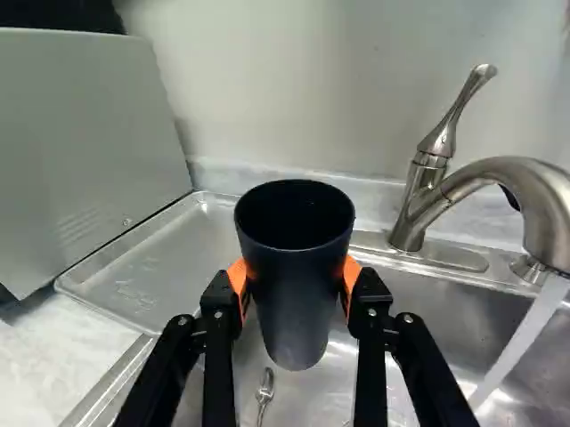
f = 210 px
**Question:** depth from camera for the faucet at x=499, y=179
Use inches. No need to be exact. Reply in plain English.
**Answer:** The depth is 7 inches.

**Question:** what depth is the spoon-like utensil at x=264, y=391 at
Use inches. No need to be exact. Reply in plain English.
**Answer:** 15 inches.

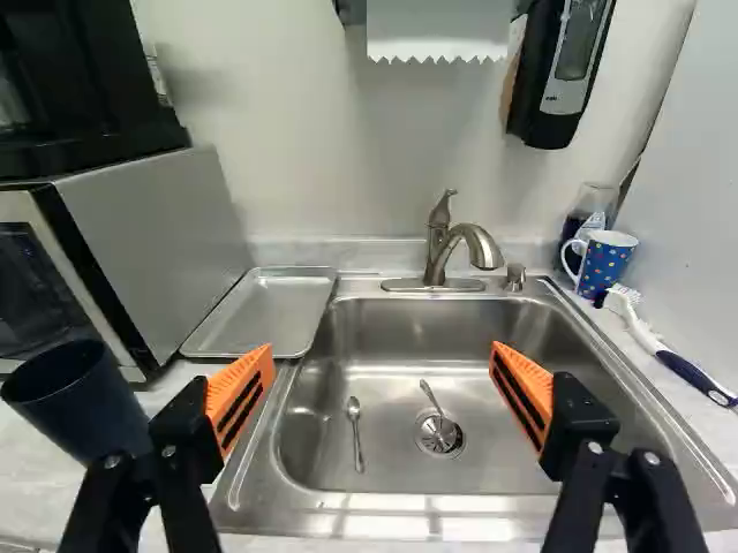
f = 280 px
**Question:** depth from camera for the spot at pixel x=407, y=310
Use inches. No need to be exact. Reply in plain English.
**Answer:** The depth is 27 inches.

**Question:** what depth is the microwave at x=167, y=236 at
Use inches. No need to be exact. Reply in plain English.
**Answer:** 18 inches.

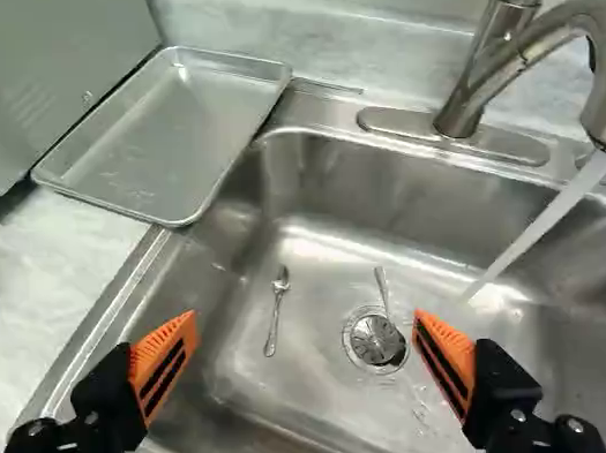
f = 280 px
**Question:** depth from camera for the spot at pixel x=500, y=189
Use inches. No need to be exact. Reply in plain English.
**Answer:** The depth is 15 inches.

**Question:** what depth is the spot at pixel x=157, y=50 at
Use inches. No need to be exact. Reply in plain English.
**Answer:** 19 inches.

